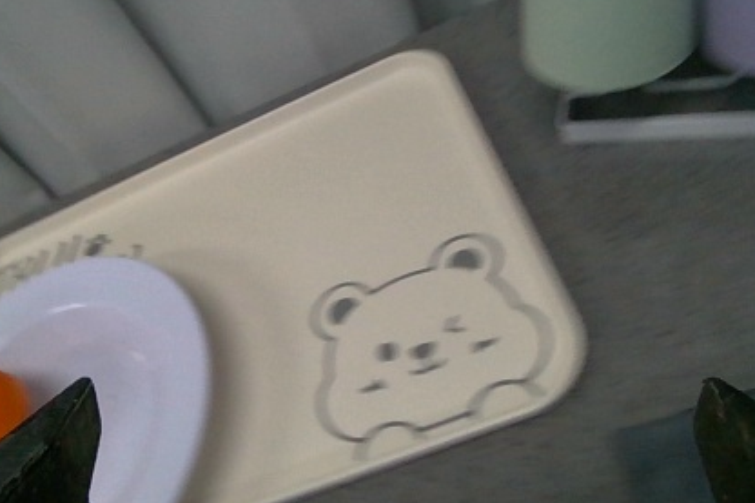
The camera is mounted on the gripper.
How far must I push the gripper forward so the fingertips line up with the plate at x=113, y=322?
about 28.6 centimeters
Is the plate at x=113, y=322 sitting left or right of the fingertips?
left
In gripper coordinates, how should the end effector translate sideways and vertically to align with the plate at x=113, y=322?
left by 13.9 centimeters / down by 20.2 centimeters
